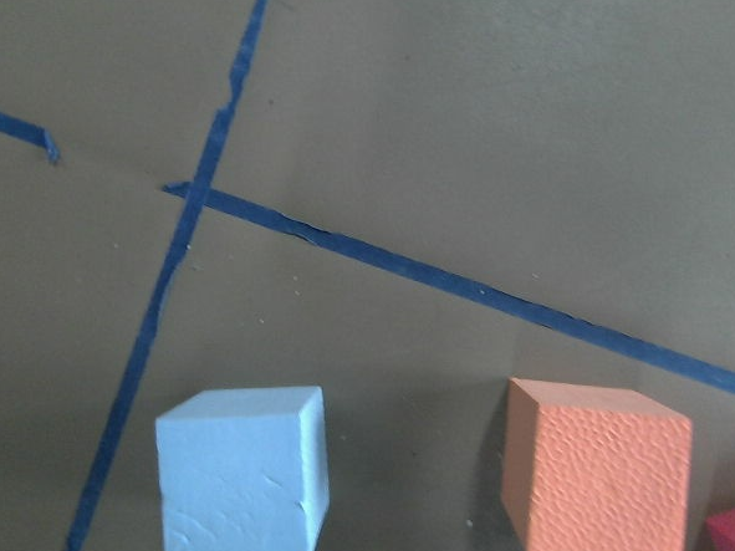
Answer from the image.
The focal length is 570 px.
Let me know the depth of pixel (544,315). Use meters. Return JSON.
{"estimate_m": 0.285}
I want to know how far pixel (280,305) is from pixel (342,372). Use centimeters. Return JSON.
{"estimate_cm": 4.7}
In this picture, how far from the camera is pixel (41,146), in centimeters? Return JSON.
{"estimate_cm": 30.6}
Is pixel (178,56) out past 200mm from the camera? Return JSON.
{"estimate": true}
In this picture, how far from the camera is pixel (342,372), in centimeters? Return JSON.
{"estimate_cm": 29.3}
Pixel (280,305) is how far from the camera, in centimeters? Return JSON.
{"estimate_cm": 29.5}
